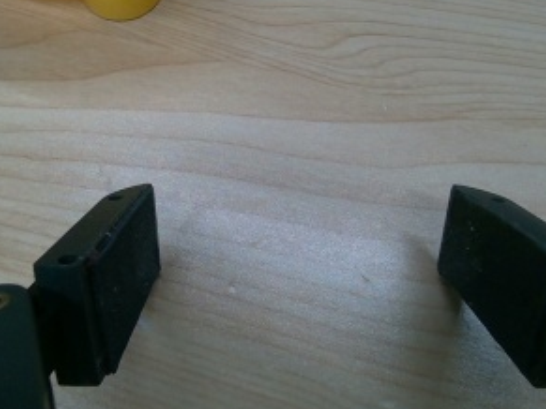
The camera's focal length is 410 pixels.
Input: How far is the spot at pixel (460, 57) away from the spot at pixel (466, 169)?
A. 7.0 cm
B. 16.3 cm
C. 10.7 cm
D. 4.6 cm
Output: D
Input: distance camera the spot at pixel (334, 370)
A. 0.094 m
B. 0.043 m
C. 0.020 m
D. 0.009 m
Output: A
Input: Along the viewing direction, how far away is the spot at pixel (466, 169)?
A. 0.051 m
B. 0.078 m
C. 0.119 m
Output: C
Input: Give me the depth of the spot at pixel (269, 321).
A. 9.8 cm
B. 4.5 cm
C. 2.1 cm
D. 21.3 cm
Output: A
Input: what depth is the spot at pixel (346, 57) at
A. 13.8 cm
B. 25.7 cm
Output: A
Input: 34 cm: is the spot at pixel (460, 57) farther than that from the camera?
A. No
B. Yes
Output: A
